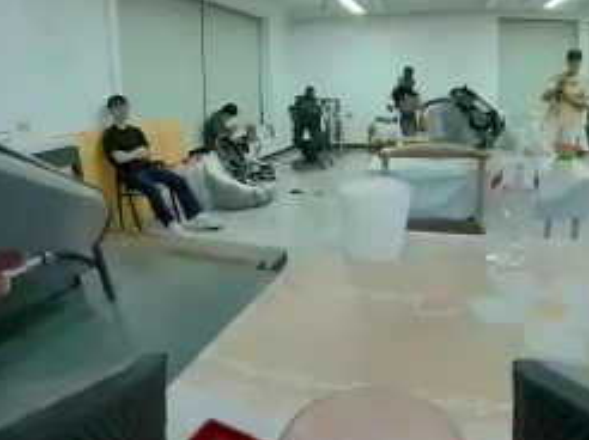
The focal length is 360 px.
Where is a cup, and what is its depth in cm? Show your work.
Position in the image: (372, 206)
Edges: (343, 218), (405, 218)
Size in the image = 405 - 343 = 62 px
Real size: about 8.9 cm
Depth = focal length * real size / size in the image = 360 * 8.9 / 62 = 51.7 cm
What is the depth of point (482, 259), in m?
0.492
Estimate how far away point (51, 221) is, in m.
0.099
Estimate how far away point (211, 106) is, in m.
4.432
